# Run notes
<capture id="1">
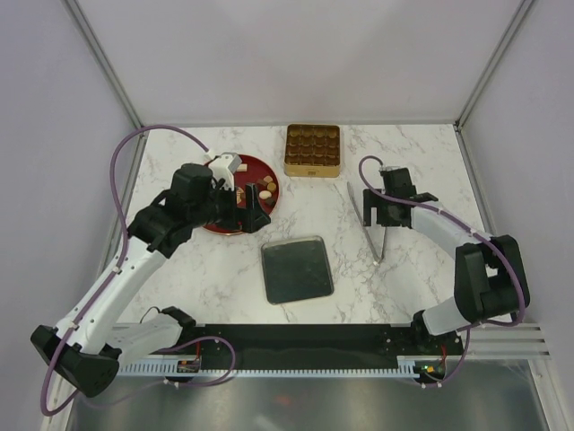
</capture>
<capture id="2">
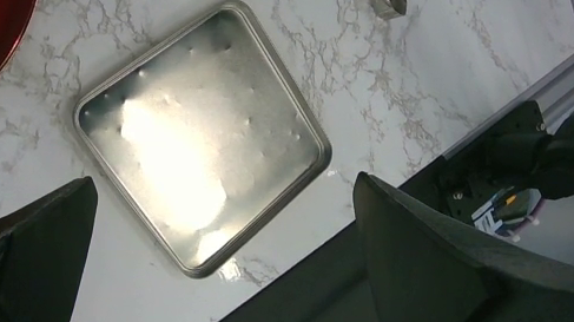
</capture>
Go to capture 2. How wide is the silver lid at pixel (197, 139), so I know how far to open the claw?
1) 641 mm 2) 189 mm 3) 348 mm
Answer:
2) 189 mm
